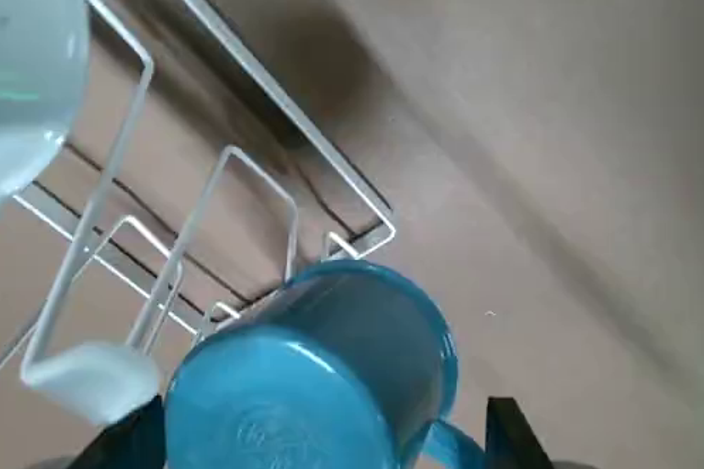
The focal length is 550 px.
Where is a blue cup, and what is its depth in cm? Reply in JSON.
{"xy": [306, 410], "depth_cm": 13.2}
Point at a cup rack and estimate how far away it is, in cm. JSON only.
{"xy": [61, 216], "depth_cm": 27.2}
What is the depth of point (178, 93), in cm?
23.8
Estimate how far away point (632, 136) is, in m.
0.259
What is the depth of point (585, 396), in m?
0.381
